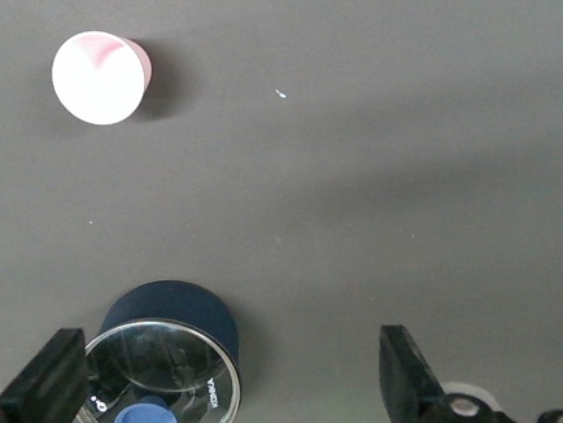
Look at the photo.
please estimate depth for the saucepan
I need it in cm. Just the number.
52.6
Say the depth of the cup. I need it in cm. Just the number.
42.4
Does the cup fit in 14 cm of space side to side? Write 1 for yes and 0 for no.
1
